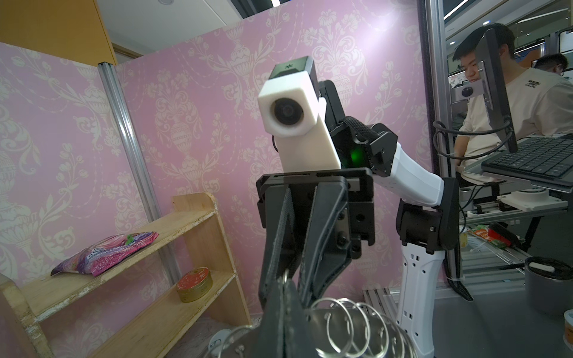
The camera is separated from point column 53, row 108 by 54cm.
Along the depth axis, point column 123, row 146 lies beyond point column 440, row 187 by 34cm.
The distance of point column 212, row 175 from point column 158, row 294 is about 47cm.
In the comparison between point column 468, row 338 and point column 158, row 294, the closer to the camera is point column 468, row 338.
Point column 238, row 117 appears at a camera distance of 68cm.
